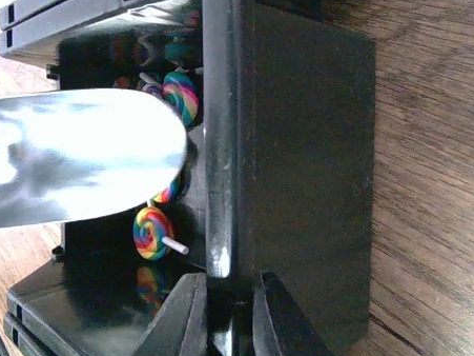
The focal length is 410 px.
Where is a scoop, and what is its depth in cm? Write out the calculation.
Position in the image: (56, 170)
Edges: (40, 93), (52, 222)
Apparent span = sqrt((52 - 40)**2 + (222 - 93)**2) = 130 px
True span ~ 5.6 cm
Depth = focal length * true span / apparent span = 410 * 5.6 / 130 = 17.7 cm
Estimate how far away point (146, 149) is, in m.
0.17
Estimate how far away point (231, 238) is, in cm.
8.1
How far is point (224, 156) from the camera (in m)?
0.08
